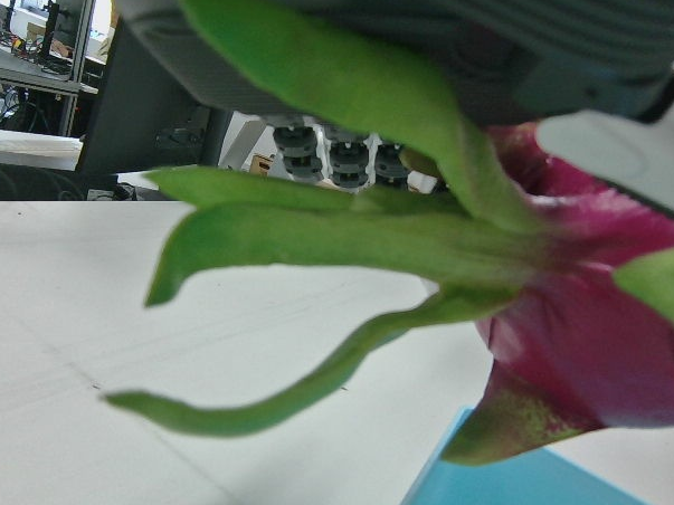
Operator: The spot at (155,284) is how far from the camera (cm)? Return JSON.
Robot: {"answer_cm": 12.2}
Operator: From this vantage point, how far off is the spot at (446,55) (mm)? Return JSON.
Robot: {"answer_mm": 79}
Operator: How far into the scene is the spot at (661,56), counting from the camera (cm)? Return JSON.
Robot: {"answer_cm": 6.4}
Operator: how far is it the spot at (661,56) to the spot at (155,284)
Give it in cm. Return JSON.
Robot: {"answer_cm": 10.6}
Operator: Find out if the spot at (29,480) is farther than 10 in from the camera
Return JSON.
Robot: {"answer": true}
